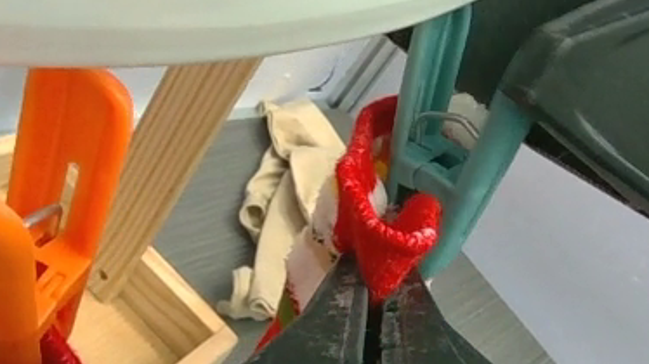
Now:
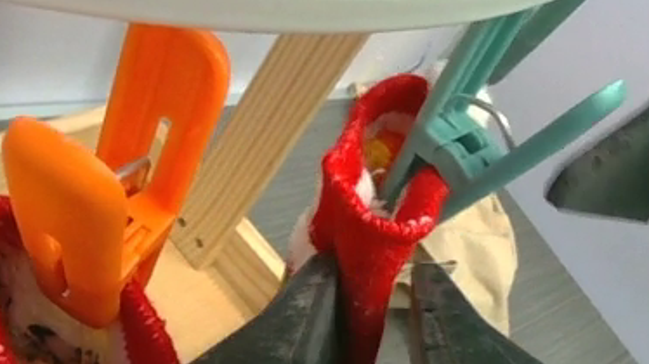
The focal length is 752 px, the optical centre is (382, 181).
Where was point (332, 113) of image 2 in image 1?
[236, 134]
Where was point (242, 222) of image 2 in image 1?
[147, 251]
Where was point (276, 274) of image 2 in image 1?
[185, 302]
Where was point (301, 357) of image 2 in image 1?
on the gripper
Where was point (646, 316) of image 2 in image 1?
[563, 315]
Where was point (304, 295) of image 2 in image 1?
on the gripper
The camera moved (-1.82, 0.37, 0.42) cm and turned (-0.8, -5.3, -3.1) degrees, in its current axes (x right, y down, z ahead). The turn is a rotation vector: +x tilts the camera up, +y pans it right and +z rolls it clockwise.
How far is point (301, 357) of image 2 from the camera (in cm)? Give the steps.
In image 1: it moves with the camera, so can't triangulate
Depth by eye ≈ 9.5 cm
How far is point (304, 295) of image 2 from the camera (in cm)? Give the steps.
In image 1: it moves with the camera, so can't triangulate
Depth by eye ≈ 11.8 cm
